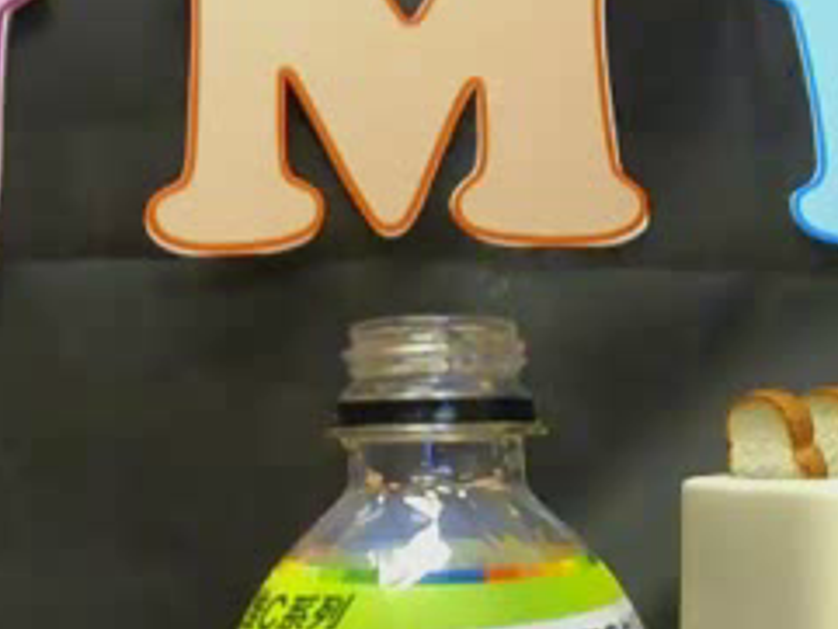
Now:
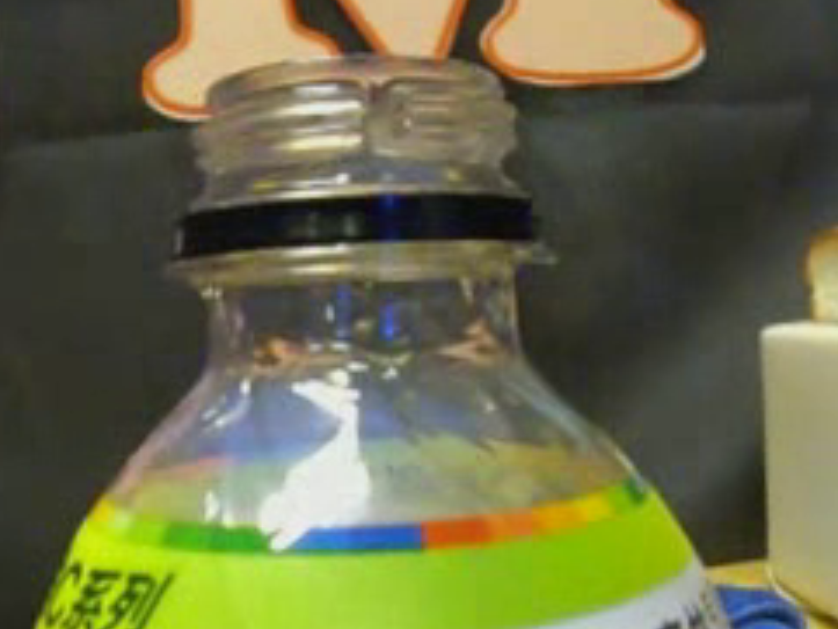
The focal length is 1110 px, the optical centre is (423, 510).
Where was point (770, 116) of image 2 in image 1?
[704, 282]
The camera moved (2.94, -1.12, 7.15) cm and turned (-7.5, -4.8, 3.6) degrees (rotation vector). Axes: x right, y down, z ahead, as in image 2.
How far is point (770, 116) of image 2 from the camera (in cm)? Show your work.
Match in image 1: (704, 282)
Lens distortion: too large to triangulate
Depth by eye ≈ 79.3 cm
